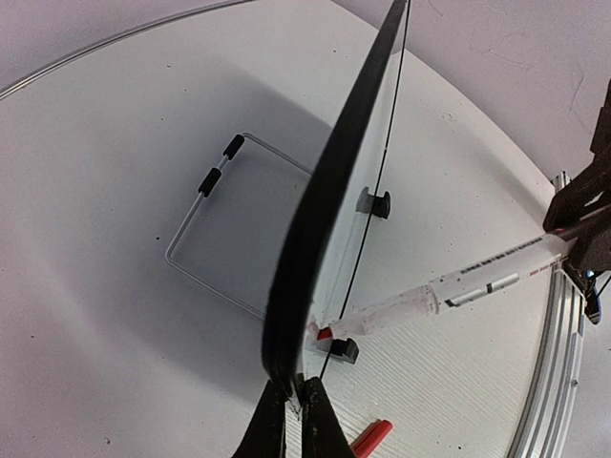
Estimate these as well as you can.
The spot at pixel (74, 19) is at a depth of 12.1 inches.
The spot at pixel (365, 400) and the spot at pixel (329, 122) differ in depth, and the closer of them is the spot at pixel (365, 400).
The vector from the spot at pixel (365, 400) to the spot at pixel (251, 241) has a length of 6.6 inches.
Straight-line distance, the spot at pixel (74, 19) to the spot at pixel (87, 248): 13.1 inches.
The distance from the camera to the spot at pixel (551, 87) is 18.4 inches.
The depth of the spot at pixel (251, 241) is 11.0 inches.
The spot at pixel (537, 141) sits 21.7 inches from the camera.
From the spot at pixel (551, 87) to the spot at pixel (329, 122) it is 19.3 inches.
